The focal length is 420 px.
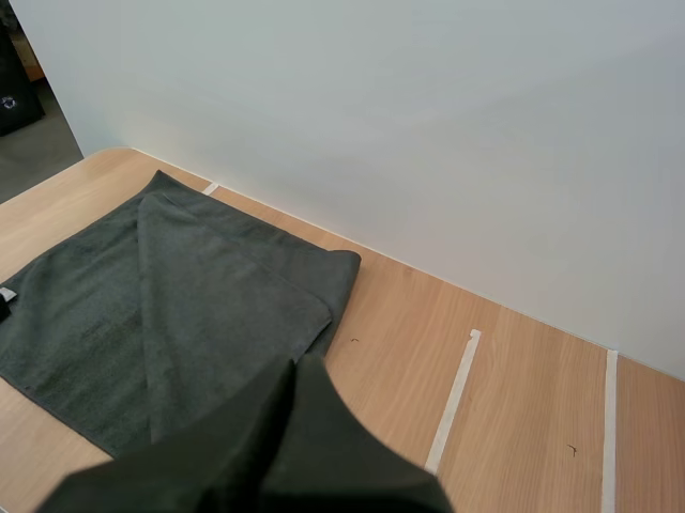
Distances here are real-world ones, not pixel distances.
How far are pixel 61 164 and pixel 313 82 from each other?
1812 millimetres

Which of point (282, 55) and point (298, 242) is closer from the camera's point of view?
point (282, 55)

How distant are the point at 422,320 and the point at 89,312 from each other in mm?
397

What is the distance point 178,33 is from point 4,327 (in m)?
0.396

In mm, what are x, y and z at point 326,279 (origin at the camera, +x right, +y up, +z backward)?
(-24, -26, -542)

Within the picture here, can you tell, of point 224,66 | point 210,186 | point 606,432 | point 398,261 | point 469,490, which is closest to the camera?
point 469,490

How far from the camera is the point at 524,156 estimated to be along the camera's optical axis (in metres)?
0.411

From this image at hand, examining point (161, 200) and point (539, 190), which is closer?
point (539, 190)

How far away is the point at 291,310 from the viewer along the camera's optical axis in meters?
0.510

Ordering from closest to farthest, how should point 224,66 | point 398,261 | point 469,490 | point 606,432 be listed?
point 469,490, point 606,432, point 224,66, point 398,261

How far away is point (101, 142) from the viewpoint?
2.449ft

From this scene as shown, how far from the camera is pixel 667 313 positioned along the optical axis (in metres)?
0.453

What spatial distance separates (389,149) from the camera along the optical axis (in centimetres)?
47.8

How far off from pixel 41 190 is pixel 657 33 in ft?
2.472

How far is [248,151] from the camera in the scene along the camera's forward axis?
585mm

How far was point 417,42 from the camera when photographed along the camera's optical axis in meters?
0.385

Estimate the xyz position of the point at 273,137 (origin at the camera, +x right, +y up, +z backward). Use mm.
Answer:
(-95, 161, -547)

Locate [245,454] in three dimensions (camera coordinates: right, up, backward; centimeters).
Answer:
(-1.5, -2.9, -6.2)

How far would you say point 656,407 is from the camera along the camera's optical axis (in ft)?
1.548

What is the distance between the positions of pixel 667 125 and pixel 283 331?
41.7cm

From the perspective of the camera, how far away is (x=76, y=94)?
0.683 meters

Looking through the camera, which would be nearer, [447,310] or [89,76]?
[447,310]

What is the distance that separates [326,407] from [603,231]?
43.8 centimetres
